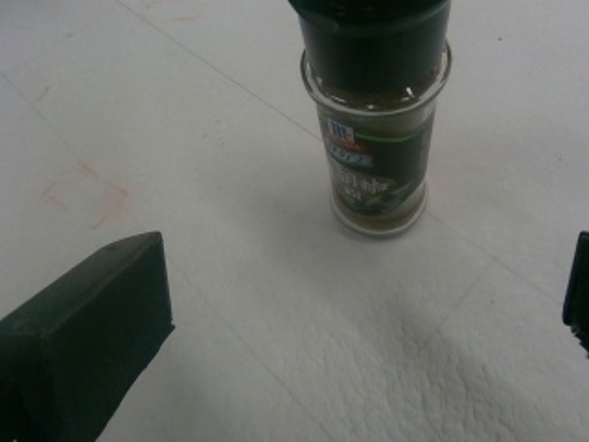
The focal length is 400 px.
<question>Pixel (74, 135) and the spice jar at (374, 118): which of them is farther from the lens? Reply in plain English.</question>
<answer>Pixel (74, 135) is farther.</answer>
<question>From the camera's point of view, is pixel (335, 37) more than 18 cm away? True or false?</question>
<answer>false</answer>
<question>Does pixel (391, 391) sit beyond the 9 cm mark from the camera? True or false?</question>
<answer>true</answer>
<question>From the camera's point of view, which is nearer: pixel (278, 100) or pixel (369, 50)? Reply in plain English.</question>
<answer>It's pixel (369, 50).</answer>
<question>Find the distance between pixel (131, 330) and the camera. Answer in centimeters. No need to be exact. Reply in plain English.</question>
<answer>About 8 cm.</answer>
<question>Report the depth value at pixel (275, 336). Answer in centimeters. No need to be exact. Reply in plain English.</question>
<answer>Roughly 16 cm.</answer>
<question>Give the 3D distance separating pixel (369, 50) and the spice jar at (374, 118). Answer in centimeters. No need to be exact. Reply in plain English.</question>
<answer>About 2 cm.</answer>
